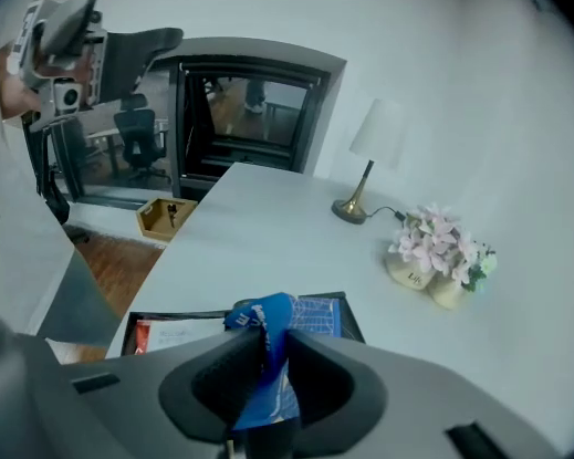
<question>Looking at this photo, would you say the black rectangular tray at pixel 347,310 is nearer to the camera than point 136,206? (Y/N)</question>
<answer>Y</answer>
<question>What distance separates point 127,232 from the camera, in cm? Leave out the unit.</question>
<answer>105.0</answer>
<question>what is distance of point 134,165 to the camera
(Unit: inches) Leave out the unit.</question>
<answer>59.5</answer>
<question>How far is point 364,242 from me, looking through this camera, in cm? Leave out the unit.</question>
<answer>46.2</answer>
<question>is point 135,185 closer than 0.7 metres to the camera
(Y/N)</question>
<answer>N</answer>
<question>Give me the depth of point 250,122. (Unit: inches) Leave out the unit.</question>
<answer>60.5</answer>
